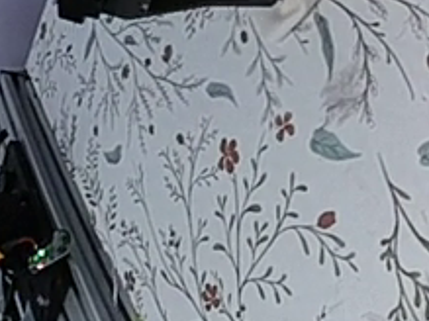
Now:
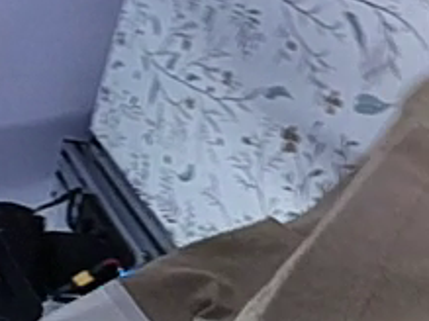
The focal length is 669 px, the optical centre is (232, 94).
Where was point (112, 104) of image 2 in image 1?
[48, 45]
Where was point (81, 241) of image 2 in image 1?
[0, 204]
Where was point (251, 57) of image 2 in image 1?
[197, 37]
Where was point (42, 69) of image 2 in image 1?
out of view
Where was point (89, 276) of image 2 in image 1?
out of view
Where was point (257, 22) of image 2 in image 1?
out of view
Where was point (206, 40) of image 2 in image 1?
out of view
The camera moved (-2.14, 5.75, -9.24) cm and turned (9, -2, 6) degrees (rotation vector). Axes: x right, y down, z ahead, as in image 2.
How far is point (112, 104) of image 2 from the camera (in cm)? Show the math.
Same point in image 1: (48, 45)
Lens distortion: too large to triangulate
Estimated depth ~ 70.7 cm
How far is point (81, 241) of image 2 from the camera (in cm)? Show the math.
Same point in image 1: (0, 204)
Lens distortion: too large to triangulate
Estimated depth ~ 62.0 cm
